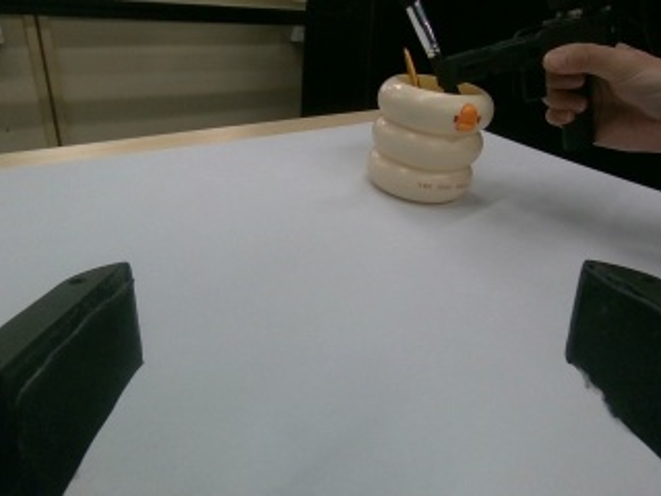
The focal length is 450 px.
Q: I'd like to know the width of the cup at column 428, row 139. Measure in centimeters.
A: 9.5
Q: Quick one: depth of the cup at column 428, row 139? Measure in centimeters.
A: 37.7
